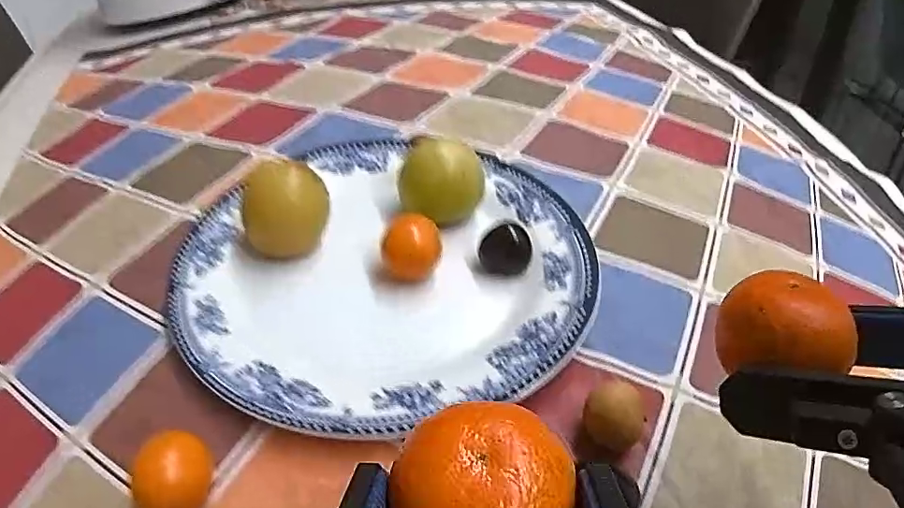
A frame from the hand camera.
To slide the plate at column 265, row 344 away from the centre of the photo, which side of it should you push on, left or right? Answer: Right
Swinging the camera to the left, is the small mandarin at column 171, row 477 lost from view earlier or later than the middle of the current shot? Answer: Later
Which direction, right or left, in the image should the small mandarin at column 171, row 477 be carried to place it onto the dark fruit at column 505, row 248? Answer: Right
